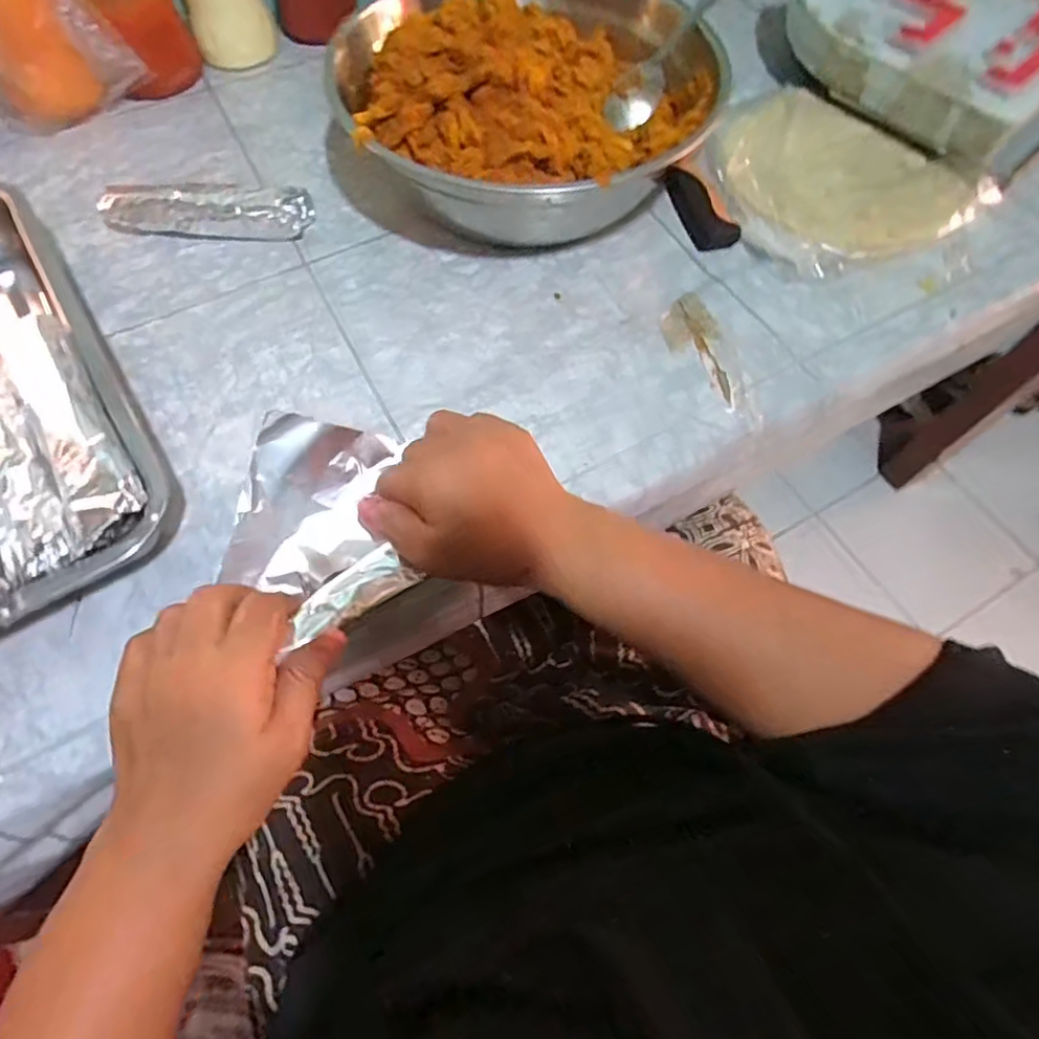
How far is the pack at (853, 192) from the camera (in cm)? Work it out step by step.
Endpoints: (721, 122), (950, 235)
True size ≈ 20.8 cm
Size in pixels = √((950 − 721)² + (235 − 122)²) = 255 px
Focal length ≈ 600 px
Distance from the camera = focal length × true size ÷ size in pixels = 600 × 20.8 ÷ 255 = 48.9 cm
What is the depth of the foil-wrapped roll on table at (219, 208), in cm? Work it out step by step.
Endpoints: (96, 206), (315, 216)
True size ≈ 17.0 cm
Size in pixels = √((315 − 96)² + (216 − 206)²) = 219 px
Distance from the camera = focal length × true size ÷ size in pixels = 600 × 17.0 ÷ 219 = 46.6 cm
